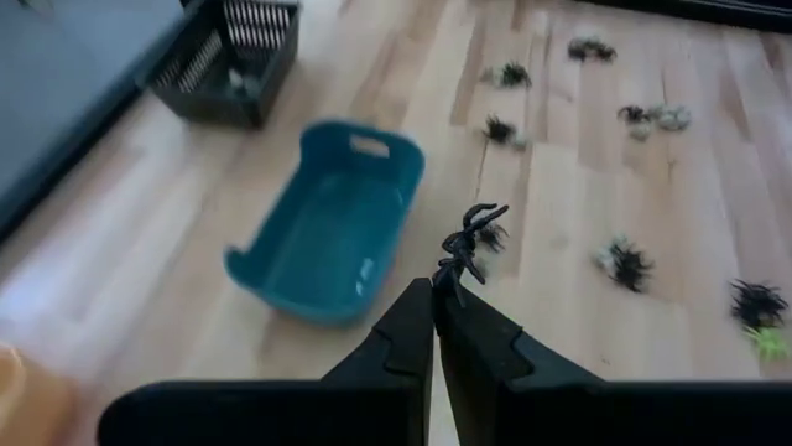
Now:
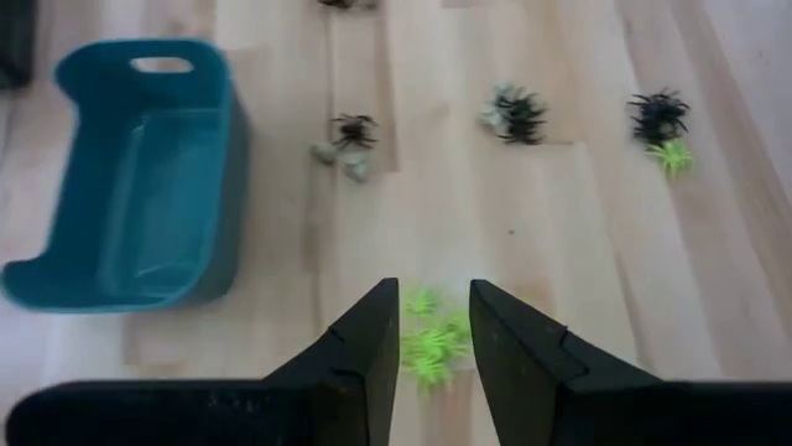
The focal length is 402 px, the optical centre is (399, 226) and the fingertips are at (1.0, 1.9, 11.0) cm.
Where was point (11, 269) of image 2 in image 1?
[231, 255]
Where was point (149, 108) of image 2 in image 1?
[341, 171]
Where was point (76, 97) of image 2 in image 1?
[303, 154]
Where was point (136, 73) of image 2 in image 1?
[350, 147]
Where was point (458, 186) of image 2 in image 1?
[565, 306]
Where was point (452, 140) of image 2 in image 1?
[567, 267]
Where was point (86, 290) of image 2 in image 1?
[258, 287]
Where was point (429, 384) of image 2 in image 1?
out of view
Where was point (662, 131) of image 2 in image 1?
[760, 318]
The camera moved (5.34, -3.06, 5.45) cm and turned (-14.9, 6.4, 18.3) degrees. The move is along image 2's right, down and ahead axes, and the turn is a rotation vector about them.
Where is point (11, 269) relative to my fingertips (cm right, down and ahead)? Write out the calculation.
In image 1: (231, 255)
Lens distortion: small
With the camera's turn undone = (231, 255) rotated by (14.9, -6.4, -18.3) degrees = (178, 212)
Shift in x = 178 − 11 = 167 px
Pixels from centre = 178 − 399 = -221 px
Depth = (focal length × move right − pixels from centre × move ahead) ÷ shift = (402 × 5.34 − (-221) × 5.45) ÷ 167 = (2146.68 − (-1204.45)) ÷ 167 = 3351.13 ÷ 167 = 20.1 cm
Right of the camera ≈ -19.6 cm
Down from the camera ≈ 2.2 cm
From the fingertips = (right, down, depth) − fingertips = (-19.6, 2.2, 20.1) − (1.0, 1.9, 11.0) = (-20.6, 0.3, 9.1) cm
Between the fingers? no
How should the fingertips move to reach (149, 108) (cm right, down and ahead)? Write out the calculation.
In image 1: (341, 171)
Lens distortion: small
With the camera's turn undone = (341, 171) rotated by (14.9, -6.4, -18.3) degrees = (256, 88)
Shift in x = 256 − 149 = 107 px
Pixels from centre = 256 − 399 = -143 px
Depth = (focal length × move right − pixels from centre × move ahead) ÷ shift = (402 × 5.34 − (-143) × 5.45) ÷ 107 = (2146.68 − (-779.35)) ÷ 107 = 2926.03 ÷ 107 = 27.3 cm
Right of the camera ≈ -17.2 cm
Down from the camera ≈ -8.2 cm
From the fingertips = (right, down, depth) − fingertips = (-17.2, -8.2, 27.3) − (1.0, 1.9, 11.0) = (-18.2, -10.1, 16.3) cm
Between the fingers? no
